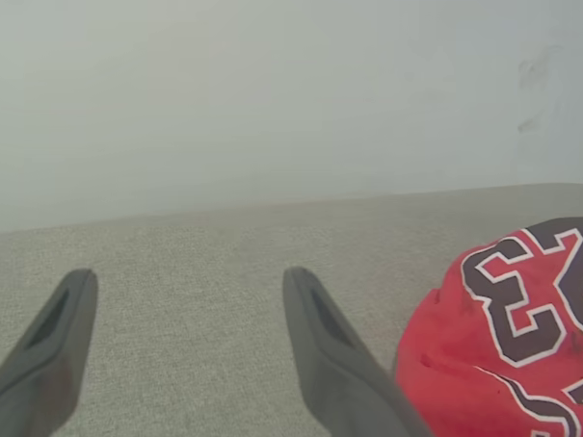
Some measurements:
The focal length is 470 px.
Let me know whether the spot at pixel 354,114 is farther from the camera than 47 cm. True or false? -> True
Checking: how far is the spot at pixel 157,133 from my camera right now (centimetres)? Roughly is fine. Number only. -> 59
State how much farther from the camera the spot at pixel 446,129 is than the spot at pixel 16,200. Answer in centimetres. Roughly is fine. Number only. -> 25
